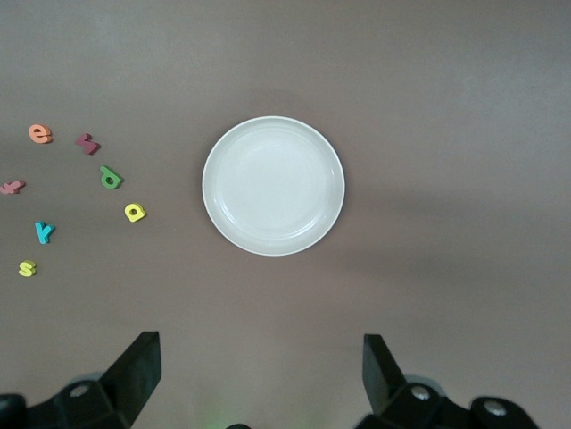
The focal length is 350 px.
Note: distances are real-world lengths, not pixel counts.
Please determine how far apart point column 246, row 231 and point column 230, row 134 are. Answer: Approximately 14.3 centimeters
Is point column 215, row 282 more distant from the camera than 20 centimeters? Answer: Yep
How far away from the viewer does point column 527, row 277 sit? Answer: Approximately 53.2 centimeters
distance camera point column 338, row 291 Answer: Approximately 54.7 centimeters
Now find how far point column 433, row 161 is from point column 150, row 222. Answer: Approximately 42.7 centimeters
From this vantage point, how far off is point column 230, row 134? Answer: Approximately 46.1 centimeters
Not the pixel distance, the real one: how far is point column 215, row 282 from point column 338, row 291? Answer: Approximately 19.6 centimeters
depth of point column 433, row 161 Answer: Approximately 48.9 centimeters
